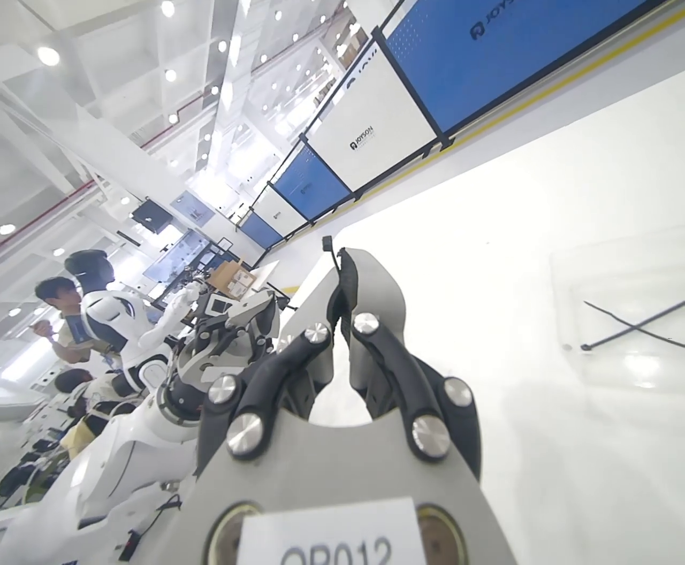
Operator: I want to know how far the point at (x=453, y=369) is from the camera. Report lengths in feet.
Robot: around 0.8 feet
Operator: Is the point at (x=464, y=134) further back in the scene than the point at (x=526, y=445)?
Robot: yes
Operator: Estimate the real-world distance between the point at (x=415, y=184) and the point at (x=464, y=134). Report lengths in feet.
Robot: around 1.9 feet
